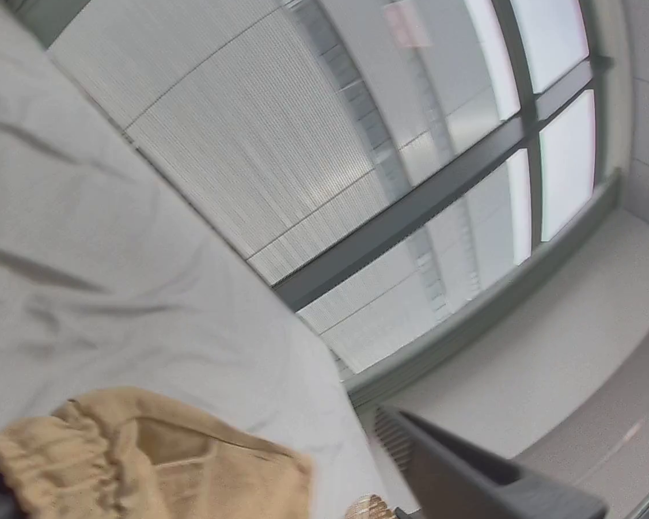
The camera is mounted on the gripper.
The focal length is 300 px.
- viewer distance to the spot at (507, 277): 1.84 meters.
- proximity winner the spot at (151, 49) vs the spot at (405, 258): The spot at (151, 49).
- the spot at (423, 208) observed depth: 1.37 meters.
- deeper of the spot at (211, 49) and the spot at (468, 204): The spot at (468, 204).
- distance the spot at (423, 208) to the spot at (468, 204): 0.34 meters.
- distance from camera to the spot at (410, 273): 1.59 meters.
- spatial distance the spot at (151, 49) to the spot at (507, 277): 2.17 meters.
